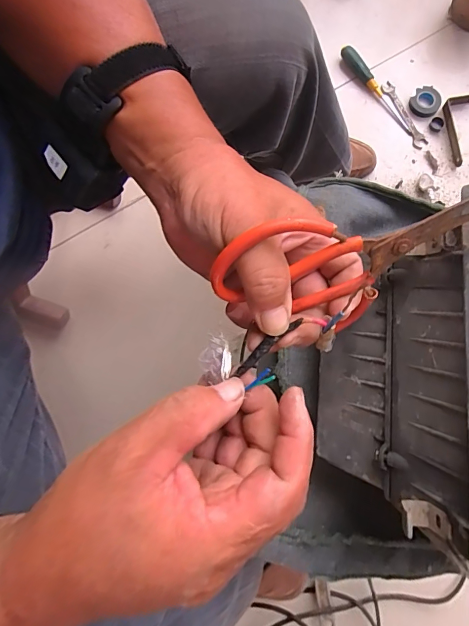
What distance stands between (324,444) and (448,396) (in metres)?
0.140

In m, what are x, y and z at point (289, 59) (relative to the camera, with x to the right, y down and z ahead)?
(0.042, -0.202, 0.273)

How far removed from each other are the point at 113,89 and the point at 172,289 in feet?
1.809

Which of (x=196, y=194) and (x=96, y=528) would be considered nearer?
(x=96, y=528)

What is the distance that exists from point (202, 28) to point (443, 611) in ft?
2.898

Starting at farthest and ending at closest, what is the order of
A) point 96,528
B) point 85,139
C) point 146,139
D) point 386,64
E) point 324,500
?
point 386,64 > point 324,500 > point 85,139 > point 146,139 > point 96,528

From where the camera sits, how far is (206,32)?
0.256 metres

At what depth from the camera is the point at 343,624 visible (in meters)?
0.724

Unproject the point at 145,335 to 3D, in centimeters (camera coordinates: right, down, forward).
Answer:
(-15.1, 2.4, 77.4)

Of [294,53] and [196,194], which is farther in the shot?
[294,53]

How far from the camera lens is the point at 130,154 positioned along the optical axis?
0.806ft

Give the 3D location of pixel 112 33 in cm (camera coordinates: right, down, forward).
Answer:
(-7.5, -17.2, 22.2)

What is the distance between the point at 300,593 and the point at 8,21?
0.782 meters

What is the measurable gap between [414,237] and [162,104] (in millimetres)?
170

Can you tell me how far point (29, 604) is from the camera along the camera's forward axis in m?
0.198

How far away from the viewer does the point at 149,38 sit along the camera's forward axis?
0.231 metres

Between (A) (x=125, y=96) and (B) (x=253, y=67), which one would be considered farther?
(B) (x=253, y=67)

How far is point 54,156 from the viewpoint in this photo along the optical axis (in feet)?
0.900

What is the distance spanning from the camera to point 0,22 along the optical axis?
249mm

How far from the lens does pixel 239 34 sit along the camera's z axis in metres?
0.253

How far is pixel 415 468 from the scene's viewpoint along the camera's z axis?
11.71 inches

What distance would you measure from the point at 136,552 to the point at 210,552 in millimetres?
28

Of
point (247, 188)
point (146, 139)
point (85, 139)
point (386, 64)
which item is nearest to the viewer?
point (247, 188)
